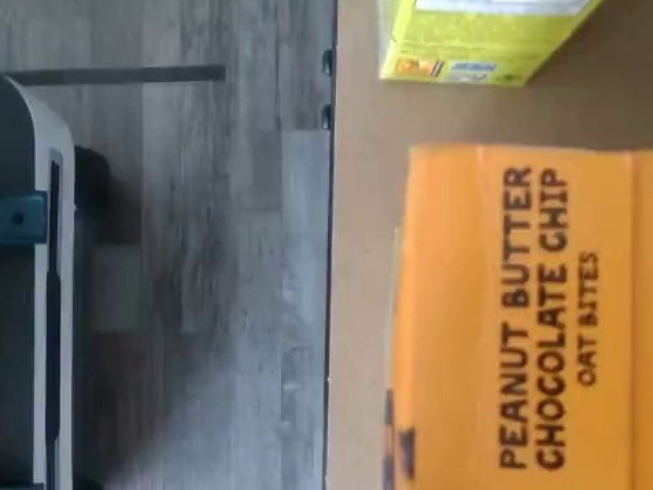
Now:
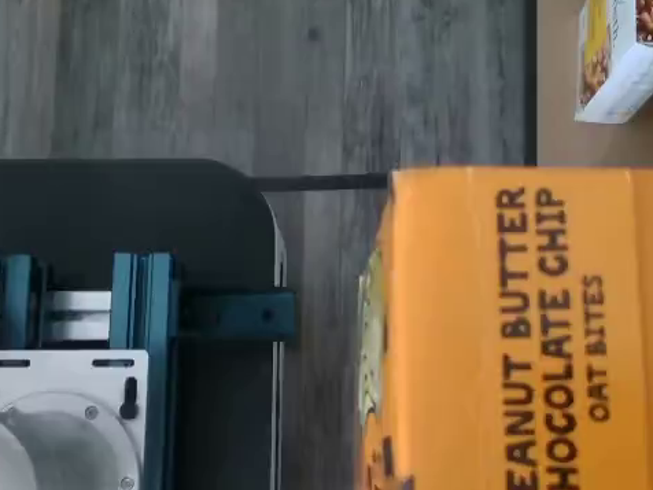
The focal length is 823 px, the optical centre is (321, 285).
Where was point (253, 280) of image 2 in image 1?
[8, 183]
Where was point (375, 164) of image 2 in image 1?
[213, 53]
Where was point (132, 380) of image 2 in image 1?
out of view
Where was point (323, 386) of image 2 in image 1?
[162, 279]
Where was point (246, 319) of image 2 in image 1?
out of view
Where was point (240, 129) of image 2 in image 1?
[77, 18]
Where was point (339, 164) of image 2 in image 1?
[177, 54]
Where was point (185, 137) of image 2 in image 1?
[21, 27]
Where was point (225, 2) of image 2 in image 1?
out of view
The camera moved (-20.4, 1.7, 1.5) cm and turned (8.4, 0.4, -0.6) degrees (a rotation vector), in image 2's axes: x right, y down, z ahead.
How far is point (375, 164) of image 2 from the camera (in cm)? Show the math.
In image 1: (213, 53)
Lens distortion: small
With the camera's turn undone = (213, 53) rotated by (-8.4, -0.4, 0.6) degrees = (212, 178)
Parallax in x = 212 − 375 = -163 px
Pixels from centre = 212 − 321 = -109 px
Depth = (focal length × move right − pixels from centre × move ahead) ÷ parallax = (823 × (-20.4) − (-109) × 1.5) ÷ (-163) = (-16789.2 − (-163.5)) ÷ (-163) = -16625.7 ÷ (-163) = 102.0 cm
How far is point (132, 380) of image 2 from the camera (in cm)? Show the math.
In image 1: out of view, so can't triangulate
Estimated depth ≈ 59.5 cm
